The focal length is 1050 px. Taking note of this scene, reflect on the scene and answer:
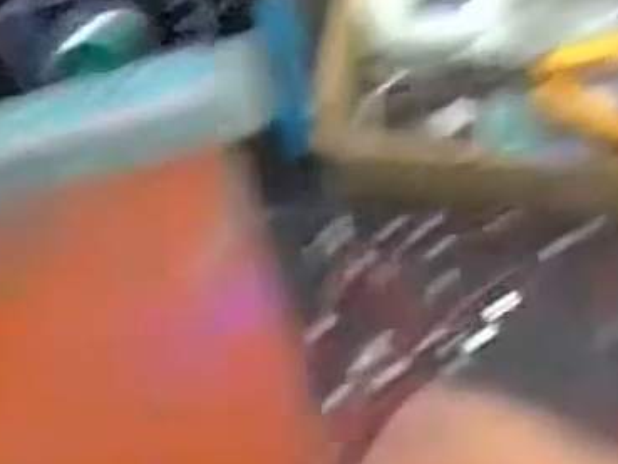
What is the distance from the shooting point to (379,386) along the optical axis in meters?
0.44

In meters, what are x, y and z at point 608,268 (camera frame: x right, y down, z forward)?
(0.133, 0.016, 0.454)

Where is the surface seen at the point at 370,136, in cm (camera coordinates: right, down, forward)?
(2.9, -4.4, 48.2)

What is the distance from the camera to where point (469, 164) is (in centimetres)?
47.6

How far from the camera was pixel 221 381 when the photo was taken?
0.39 meters

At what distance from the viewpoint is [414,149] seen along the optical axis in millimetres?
480

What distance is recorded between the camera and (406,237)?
47.5 centimetres

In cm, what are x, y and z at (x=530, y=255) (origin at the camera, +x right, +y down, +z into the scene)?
(10.0, 1.0, 46.5)

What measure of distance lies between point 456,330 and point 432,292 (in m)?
0.02

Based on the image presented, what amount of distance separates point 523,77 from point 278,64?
123 millimetres

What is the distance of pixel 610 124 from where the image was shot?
1.501 ft

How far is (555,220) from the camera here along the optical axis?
46.4 centimetres

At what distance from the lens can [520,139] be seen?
1.550 feet

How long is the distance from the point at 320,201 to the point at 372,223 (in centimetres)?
2.5

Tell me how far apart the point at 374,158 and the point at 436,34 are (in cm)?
6.5

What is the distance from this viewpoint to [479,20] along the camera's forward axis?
0.48 metres
